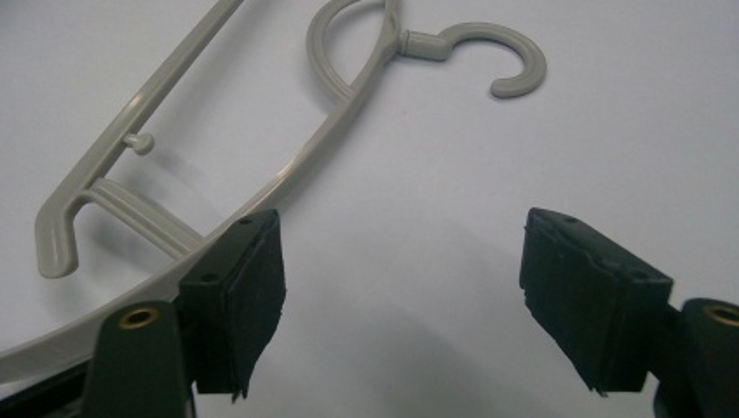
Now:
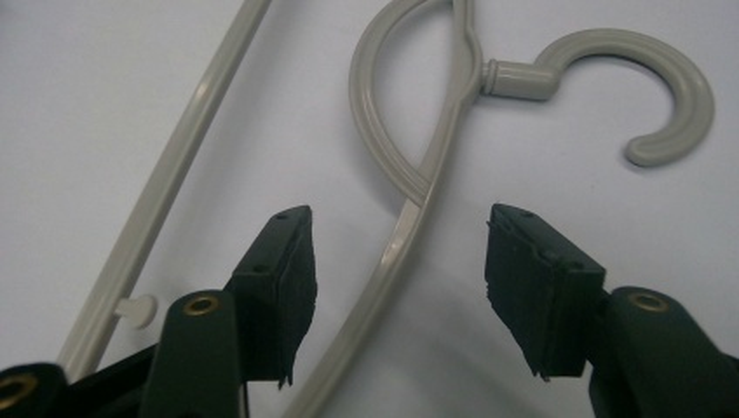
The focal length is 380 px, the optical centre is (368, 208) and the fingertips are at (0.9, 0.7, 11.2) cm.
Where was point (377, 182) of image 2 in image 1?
[320, 97]
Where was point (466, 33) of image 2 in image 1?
[391, 16]
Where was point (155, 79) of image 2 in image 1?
[155, 31]
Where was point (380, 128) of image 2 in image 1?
[326, 62]
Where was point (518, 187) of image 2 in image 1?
[418, 109]
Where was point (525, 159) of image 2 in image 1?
[425, 93]
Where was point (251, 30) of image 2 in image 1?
[235, 6]
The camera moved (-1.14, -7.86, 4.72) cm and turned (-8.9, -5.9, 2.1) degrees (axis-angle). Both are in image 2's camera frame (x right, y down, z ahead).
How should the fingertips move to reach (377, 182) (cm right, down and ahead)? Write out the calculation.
Match in image 1: (320, 97)
Lens distortion: small
Without the rotation = (320, 97) rotated by (8.9, 5.9, -2.1) degrees = (352, 32)
Parallax in y = 32 - 182 = -150 px
Pixels from centre = 32 - 208 = -176 px
Depth = (focal length * move down - pixels from centre * move ahead) / parallax = (380 * (-7.86) - (-176) * 4.72) / (-150) = (-2986.8 - (-830.72)) / (-150) = -2156.08 / (-150) = 14.4 cm
Right of the camera = (x - centre x) * depth / focal length = (377 - 368) * 14.4 / 380 = 0.3 cm
Down from the camera = (y - centre y) * depth / focal length = (182 - 208) * 14.4 / 380 = -1.0 cm
Offset = (right, down, depth) - fingertips = (0.3, -1.0, 14.4) - (0.9, 0.7, 11.2) = (-0.6, -1.7, 3.2) cm
Is that point where the fingertips would close? no
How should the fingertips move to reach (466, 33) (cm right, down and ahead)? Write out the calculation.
Match in image 1: (391, 16)
Lens distortion: small
Without the rotation = (391, 16) rotated by (8.9, 5.9, -2.1) degrees = (426, -70)
Parallax in y = -70 - 33 = -103 px
Pixels from centre = -70 - 208 = -278 px
Depth = (focal length * move down - pixels from centre * move ahead) / parallax = (380 * (-7.86) - (-278) * 4.72) / (-103) = (-2986.8 - (-1312.16)) / (-103) = -1674.64 / (-103) = 16.3 cm
Right of the camera = (x - centre x) * depth / focal length = (466 - 368) * 16.3 / 380 = 4.2 cm
Down from the camera = (y - centre y) * depth / focal length = (33 - 208) * 16.3 / 380 = -7.5 cm
Offset = (right, down, depth) - fingertips = (4.2, -7.5, 16.3) - (0.9, 0.7, 11.2) = (3.3, -8.2, 5.1) cm
Is that point where the fingertips would close? no
